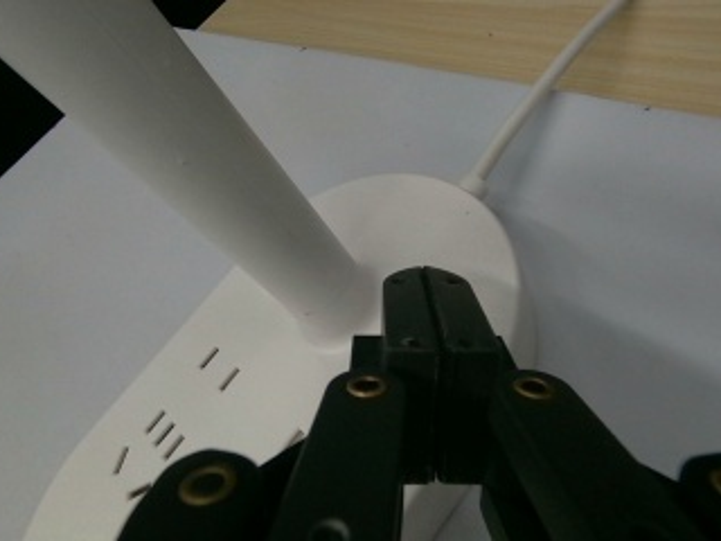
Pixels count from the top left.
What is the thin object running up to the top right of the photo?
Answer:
It is a white cable.
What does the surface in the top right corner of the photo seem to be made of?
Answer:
It seems to be made of light wood or a wood-look laminate.
How far is the spot at pixel (314, 206) located from the point near (233, 375)? Reply in plain English.
Answer:
roughly 0.062 meters
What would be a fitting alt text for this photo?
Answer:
A black gripper reaches over a white slotted base with a thick post and a cord attached.
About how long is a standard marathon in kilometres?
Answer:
About 42 kilometres
Which is closer: the point near (233, 375), the spot at pixel (300, 276)? Reply in plain English.
Answer:
The spot at pixel (300, 276), it seems.
Distance between the point near (174, 147) and the spot at pixel (300, 276) please
Reply in plain English.
Answer:
I get 0.042 meters.
